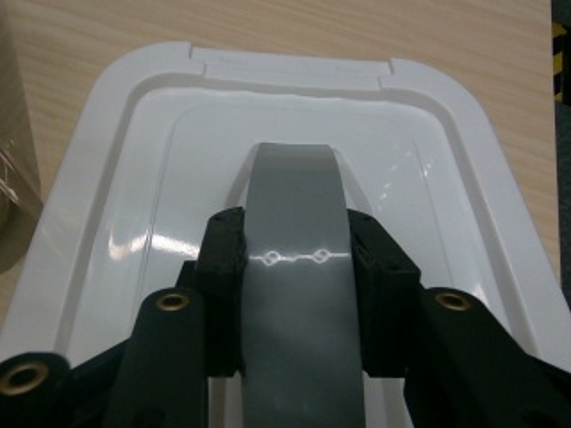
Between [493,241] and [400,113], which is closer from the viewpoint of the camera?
[493,241]

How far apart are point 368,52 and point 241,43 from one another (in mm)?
74

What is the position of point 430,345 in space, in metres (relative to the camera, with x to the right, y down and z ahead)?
(0.024, 0.022, 0.067)

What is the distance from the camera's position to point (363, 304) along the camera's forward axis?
0.081 meters

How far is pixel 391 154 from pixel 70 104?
6.38 inches

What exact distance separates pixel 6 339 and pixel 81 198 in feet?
0.206

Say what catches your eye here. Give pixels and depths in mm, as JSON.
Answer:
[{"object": "white lid", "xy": [446, 134], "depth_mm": 207}, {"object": "grey handle", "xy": [293, 205], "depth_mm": 94}]

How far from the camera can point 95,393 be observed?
0.062 meters

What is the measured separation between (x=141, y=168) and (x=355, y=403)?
13.8 cm

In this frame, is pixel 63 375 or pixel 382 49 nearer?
pixel 63 375

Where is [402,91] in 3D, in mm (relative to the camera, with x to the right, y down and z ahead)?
(61, -64, 209)

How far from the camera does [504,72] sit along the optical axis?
240mm

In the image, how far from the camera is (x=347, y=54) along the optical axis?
22.7 cm

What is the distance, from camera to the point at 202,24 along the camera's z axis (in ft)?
0.725

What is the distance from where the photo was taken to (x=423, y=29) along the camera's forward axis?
246 millimetres

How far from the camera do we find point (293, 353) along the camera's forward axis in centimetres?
7.9

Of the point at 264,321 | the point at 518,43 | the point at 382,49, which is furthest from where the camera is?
the point at 518,43

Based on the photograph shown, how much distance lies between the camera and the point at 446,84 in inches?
8.47
